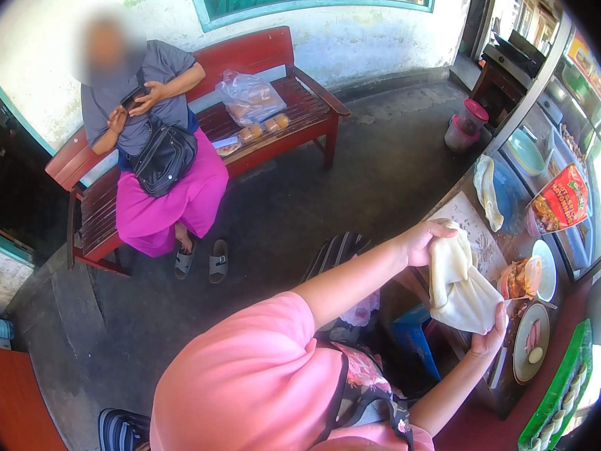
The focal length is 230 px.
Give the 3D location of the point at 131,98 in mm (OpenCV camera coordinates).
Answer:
(-498, -390, 477)

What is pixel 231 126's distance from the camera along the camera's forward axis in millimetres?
1012

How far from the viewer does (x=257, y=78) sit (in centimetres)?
89.5

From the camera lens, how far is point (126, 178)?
0.713m

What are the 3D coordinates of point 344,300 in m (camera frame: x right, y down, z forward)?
(0.075, 0.124, 0.367)

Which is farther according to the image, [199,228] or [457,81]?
[457,81]

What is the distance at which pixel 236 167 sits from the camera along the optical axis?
36.95 inches

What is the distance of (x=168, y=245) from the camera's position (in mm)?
918

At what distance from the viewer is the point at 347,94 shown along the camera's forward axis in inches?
59.85

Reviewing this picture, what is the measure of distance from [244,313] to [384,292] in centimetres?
80.5

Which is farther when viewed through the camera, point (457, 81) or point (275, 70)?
point (457, 81)

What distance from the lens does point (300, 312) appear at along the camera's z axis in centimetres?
32.0

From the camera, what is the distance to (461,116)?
119.9 cm

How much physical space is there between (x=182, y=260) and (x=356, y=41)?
5.930 ft

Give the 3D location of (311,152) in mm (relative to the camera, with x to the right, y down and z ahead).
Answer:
(72, -463, 1417)

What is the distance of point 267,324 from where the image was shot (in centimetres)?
24.6

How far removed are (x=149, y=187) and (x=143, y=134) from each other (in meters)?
0.201

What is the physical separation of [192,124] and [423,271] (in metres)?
0.959

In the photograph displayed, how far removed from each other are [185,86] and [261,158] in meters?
0.472

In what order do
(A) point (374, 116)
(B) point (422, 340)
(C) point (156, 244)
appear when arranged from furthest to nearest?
1. (A) point (374, 116)
2. (C) point (156, 244)
3. (B) point (422, 340)

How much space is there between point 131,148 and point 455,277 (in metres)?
1.047

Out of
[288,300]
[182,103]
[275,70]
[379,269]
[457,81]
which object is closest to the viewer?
[288,300]
